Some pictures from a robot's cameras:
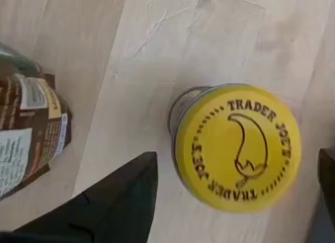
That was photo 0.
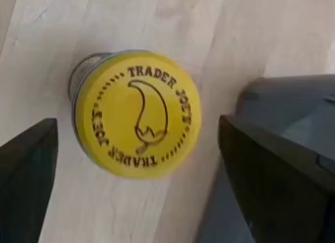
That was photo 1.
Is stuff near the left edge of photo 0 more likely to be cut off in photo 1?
yes
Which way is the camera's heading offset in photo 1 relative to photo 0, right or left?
right
